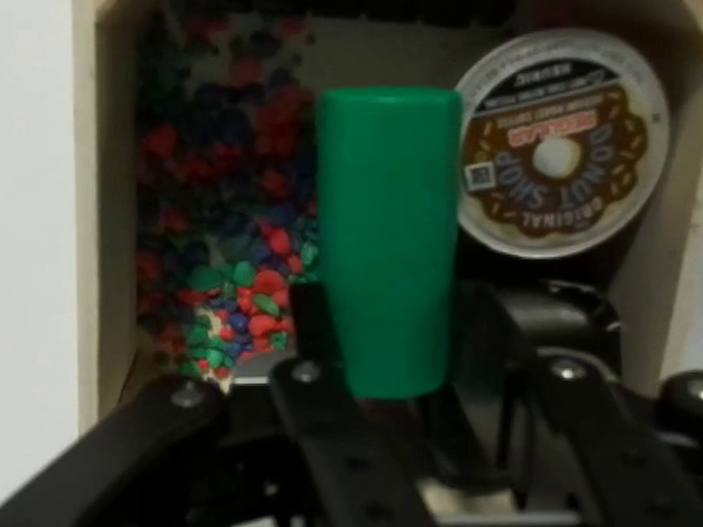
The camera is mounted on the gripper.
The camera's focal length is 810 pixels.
The photo shows the wooden box near [674, 2], relative to the green cylinder near [389, 127], on the right.
In this shot, the vertical image direction of the green cylinder near [389, 127] with respect to the wooden box near [674, 2] is down.
